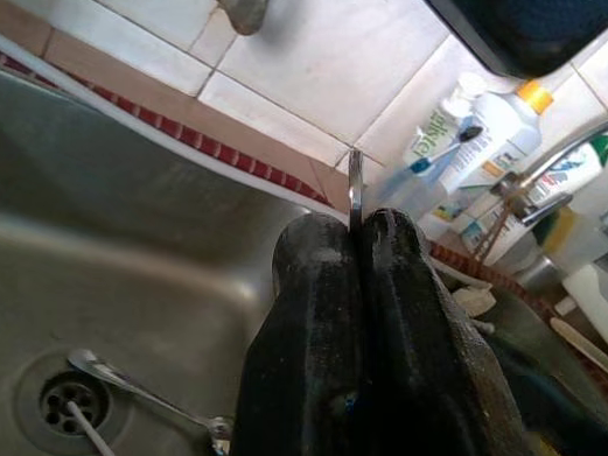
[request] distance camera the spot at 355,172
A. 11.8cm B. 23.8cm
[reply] A. 11.8cm
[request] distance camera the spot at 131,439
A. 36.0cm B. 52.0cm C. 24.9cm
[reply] A. 36.0cm
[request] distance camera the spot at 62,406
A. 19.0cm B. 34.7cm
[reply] B. 34.7cm
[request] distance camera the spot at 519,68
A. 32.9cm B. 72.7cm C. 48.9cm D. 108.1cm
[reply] C. 48.9cm
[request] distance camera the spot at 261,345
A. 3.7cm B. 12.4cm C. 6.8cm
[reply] C. 6.8cm
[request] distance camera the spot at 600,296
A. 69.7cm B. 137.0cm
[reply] A. 69.7cm
